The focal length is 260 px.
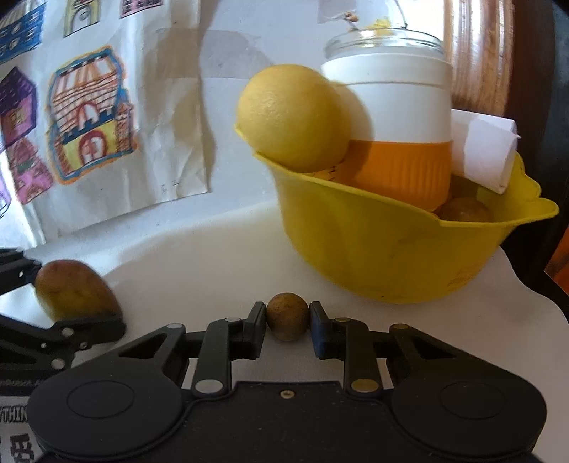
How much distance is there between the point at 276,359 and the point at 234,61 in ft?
0.76

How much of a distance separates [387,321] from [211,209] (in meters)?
0.19

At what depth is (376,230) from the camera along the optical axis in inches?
4.32

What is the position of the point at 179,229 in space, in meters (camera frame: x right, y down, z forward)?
(-0.106, -0.015, 0.244)

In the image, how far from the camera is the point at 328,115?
11.0 cm

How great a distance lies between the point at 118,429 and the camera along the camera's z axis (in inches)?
1.38

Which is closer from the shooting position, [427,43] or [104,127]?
[427,43]

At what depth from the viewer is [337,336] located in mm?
99

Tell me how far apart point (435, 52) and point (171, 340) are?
184 mm

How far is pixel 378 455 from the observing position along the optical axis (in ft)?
0.11

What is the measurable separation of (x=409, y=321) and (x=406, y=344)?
0.10 meters

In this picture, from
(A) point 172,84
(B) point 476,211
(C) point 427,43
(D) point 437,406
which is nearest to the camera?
(D) point 437,406

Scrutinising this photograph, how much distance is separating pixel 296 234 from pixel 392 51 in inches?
4.96

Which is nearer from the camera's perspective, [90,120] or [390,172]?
[390,172]

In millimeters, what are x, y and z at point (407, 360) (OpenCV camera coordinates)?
(34, 33, 66)

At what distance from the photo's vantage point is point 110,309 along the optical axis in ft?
0.48

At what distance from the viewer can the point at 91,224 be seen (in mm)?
201

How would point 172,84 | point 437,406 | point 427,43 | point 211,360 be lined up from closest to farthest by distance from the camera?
1. point 437,406
2. point 211,360
3. point 427,43
4. point 172,84

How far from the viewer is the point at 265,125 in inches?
4.54

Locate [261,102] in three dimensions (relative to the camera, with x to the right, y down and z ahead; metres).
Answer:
(-0.012, -0.067, 0.111)

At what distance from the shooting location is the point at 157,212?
0.24 metres

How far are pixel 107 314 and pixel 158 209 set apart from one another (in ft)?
0.41
